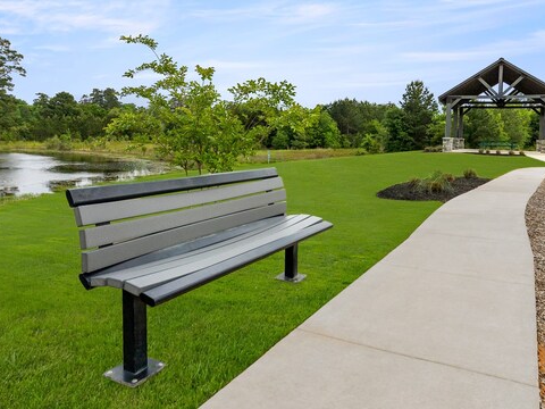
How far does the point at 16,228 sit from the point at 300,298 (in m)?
5.90

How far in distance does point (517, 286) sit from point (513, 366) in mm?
1555

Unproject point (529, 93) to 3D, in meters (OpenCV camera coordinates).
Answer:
(17.44, -7.51, 28.82)

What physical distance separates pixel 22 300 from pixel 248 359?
89.9 inches

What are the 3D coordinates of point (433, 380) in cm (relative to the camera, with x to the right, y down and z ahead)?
(90, 98, 240)

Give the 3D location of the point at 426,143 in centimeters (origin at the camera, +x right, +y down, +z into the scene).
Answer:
(1598, -631, 4445)

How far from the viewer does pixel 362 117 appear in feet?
252

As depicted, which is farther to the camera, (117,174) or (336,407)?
(117,174)

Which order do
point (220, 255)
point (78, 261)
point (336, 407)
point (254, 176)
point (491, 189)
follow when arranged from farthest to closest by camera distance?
point (491, 189)
point (78, 261)
point (254, 176)
point (220, 255)
point (336, 407)

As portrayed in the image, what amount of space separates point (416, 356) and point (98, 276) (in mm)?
1952

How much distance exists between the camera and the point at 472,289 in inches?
151

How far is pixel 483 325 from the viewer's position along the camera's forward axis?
10.1ft

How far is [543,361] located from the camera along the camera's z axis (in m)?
2.72

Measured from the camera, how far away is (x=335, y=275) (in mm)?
4513

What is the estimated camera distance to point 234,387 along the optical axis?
236cm

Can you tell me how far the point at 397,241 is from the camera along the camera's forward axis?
6.03 metres

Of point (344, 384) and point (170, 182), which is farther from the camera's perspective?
point (170, 182)

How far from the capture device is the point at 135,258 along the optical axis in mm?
2787

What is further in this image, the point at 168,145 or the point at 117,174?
the point at 117,174

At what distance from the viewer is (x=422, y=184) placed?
35.9ft

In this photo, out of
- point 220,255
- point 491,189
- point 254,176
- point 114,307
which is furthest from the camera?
point 491,189

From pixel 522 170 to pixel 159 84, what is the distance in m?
15.2

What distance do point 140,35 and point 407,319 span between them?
4.87m
